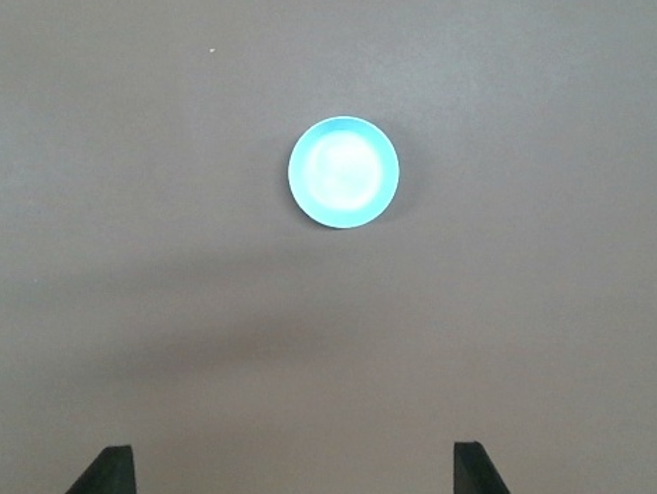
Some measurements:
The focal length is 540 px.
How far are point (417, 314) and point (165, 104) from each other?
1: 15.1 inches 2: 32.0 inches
1
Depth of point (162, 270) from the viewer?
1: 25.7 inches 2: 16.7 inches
1
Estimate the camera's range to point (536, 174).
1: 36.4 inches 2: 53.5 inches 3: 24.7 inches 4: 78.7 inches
3
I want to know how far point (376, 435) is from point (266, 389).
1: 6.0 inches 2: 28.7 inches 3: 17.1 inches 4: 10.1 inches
1
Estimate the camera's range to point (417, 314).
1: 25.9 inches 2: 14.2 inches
1
